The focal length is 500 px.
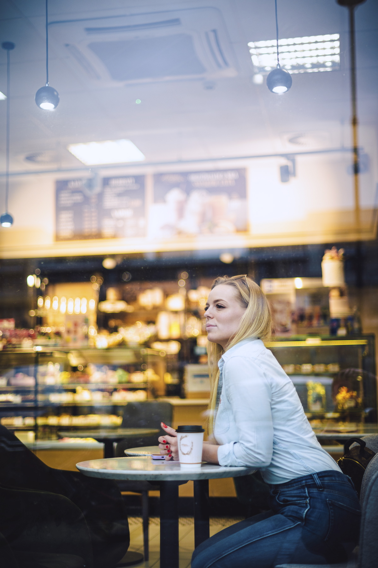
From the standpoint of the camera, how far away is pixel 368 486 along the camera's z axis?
1488mm

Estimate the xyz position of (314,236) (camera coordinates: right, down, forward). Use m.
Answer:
(1.44, -0.54, 5.73)

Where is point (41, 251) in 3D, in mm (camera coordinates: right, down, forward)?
(-1837, -402, 6227)

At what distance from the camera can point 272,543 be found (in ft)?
4.96

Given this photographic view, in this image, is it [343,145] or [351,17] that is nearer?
[351,17]

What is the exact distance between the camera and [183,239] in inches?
232

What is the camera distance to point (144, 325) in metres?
6.65

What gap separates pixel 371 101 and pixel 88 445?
320 cm

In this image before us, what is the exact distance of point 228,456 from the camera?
155 cm

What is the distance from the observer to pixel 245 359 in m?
1.60

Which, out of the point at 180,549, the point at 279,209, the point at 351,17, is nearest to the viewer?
the point at 180,549

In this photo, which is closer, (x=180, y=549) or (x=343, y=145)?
(x=180, y=549)

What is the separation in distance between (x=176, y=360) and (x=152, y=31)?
422cm

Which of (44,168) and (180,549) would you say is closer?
(180,549)

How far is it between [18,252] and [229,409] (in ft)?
16.8

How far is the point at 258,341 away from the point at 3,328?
13.7 ft

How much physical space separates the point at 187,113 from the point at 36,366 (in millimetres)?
2769

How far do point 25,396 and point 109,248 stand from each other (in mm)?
2096

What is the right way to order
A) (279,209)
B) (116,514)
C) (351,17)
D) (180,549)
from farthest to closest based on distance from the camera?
(279,209) > (351,17) > (116,514) > (180,549)

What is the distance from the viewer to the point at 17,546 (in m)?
2.15

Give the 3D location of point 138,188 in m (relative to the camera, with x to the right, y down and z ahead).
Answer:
(-0.57, -1.09, 5.75)

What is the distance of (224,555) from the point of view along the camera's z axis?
1507 mm

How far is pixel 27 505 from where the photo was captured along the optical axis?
2191mm
